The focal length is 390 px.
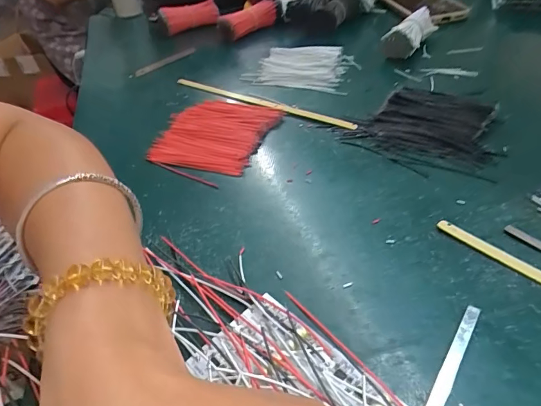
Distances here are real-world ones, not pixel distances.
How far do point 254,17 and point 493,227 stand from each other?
35.1cm

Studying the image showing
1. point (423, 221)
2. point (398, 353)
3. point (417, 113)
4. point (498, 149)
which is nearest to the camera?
point (398, 353)

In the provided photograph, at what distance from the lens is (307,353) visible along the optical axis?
18.2cm

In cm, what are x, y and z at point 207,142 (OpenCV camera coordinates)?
(-5.4, -5.2, 33.7)

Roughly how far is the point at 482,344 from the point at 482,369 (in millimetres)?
13

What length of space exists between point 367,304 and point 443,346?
0.128 feet

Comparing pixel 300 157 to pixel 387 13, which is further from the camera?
pixel 387 13

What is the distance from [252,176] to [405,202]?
11.1cm

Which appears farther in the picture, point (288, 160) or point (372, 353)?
point (288, 160)

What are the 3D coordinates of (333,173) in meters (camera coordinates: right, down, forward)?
(0.046, -0.021, 0.286)

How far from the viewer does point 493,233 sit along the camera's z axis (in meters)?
0.23

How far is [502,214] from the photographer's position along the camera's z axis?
0.24m

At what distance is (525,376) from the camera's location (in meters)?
0.17

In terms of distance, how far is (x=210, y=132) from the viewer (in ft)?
1.13

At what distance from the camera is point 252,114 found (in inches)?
13.95

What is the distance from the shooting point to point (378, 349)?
0.601 feet

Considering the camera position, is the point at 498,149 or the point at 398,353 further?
the point at 498,149

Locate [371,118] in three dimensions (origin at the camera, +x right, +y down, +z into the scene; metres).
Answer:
(0.084, -0.070, 0.326)

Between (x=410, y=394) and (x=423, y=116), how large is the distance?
0.22 metres

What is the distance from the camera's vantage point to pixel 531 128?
30.0 centimetres

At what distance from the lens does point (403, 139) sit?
30.1cm

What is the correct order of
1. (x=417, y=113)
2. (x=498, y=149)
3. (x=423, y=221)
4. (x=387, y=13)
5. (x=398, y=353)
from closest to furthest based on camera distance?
(x=398, y=353), (x=423, y=221), (x=498, y=149), (x=417, y=113), (x=387, y=13)

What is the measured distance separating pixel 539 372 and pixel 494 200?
0.11 m
